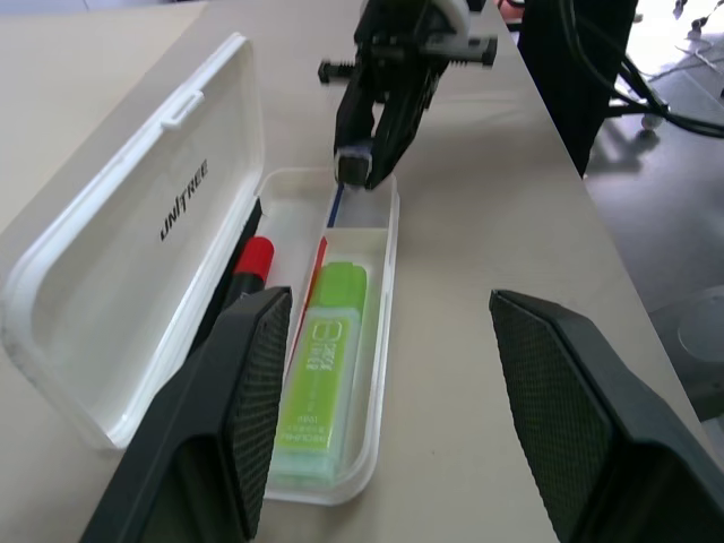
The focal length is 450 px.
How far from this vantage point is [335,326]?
18.3 centimetres

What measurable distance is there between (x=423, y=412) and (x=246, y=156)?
0.538 ft

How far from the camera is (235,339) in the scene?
0.072m

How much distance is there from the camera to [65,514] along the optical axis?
0.161 metres

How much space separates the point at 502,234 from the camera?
0.797ft

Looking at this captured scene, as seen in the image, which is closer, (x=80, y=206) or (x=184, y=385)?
(x=184, y=385)

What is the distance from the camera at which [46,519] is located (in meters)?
0.161

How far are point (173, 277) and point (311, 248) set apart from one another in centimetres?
8.2

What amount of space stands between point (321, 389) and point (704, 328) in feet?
0.930

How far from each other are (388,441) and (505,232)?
0.438 ft

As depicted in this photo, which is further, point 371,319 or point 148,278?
point 371,319

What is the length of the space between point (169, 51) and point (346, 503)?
512 mm

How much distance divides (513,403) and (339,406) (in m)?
0.078

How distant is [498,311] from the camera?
4.00 inches

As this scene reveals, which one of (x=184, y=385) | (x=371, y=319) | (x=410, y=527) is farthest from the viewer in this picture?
(x=371, y=319)

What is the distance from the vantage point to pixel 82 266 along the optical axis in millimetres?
120

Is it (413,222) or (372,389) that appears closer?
(372,389)

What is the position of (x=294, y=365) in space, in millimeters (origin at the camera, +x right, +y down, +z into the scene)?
(-26, 35, 172)

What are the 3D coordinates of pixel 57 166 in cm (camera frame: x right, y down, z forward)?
(-23.0, -8.2, 33.3)

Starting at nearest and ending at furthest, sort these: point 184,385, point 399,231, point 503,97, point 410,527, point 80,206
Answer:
1. point 184,385
2. point 80,206
3. point 410,527
4. point 399,231
5. point 503,97

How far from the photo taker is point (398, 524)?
150mm

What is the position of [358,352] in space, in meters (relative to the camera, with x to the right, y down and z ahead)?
(-0.001, 0.033, 0.189)

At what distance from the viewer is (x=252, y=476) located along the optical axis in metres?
0.070
